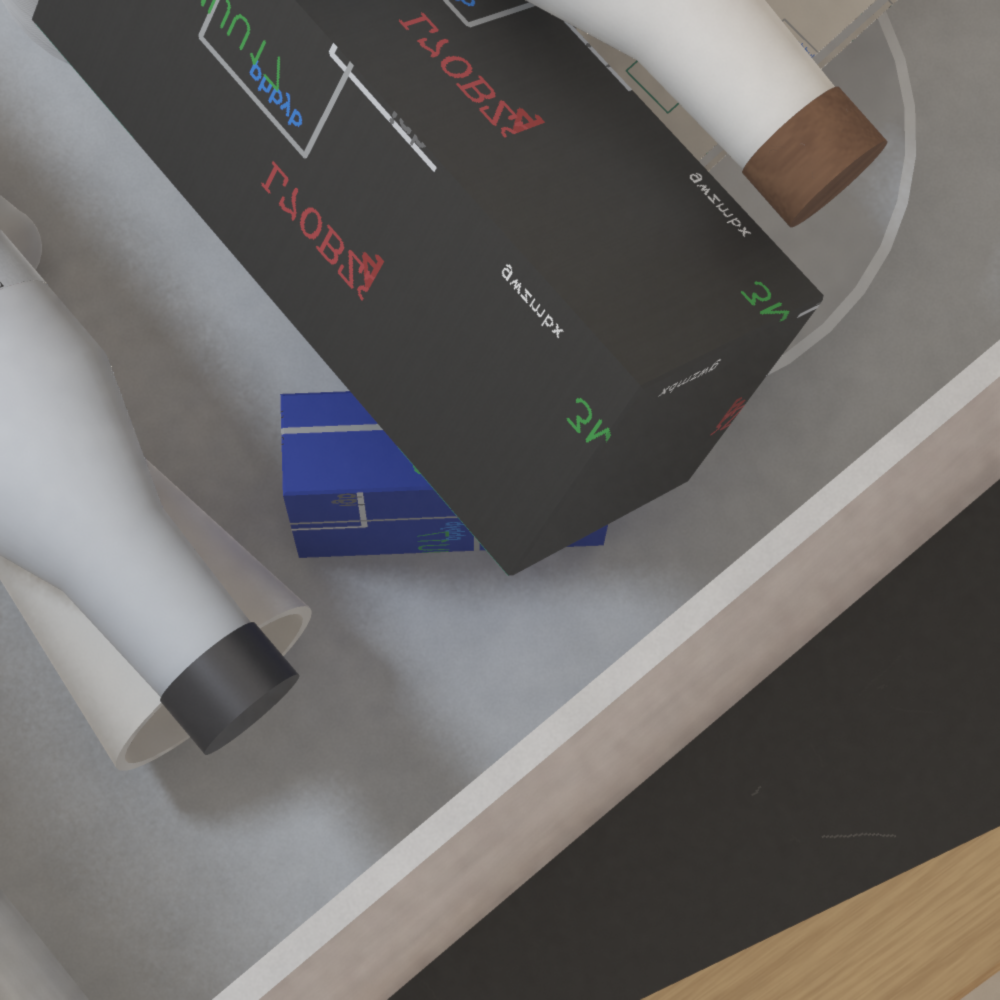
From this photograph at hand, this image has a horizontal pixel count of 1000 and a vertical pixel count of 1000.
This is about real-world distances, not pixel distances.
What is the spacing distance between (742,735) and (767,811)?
0.072 feet

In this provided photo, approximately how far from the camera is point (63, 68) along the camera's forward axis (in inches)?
30.95

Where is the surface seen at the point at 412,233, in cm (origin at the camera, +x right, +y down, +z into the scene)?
(-2.0, -6.1, 62.0)

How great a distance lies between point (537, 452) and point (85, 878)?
0.20 meters

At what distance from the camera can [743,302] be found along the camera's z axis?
0.62m

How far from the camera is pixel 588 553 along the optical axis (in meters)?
0.75

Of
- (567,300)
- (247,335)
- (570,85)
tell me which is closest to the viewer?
(567,300)

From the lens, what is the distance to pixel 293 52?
0.63 metres

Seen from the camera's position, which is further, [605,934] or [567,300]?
[605,934]

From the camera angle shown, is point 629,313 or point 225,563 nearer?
point 629,313

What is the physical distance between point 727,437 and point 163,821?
0.19 m

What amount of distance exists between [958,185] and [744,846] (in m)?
0.20

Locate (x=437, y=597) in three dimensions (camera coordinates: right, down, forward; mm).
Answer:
(-17, 27, 748)

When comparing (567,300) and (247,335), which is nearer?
(567,300)

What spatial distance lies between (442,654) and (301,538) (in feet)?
0.17

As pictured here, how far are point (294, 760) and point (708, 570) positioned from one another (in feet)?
0.41

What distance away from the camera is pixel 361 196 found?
24.71 inches

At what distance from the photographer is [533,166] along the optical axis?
61.9cm

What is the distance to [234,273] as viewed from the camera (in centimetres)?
77.1

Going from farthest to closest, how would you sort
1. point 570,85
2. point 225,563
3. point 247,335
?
point 247,335
point 225,563
point 570,85

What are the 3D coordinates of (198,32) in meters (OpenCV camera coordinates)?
(-0.072, -0.112, 0.647)

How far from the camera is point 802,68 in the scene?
2.038 ft

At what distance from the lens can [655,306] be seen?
0.61 metres
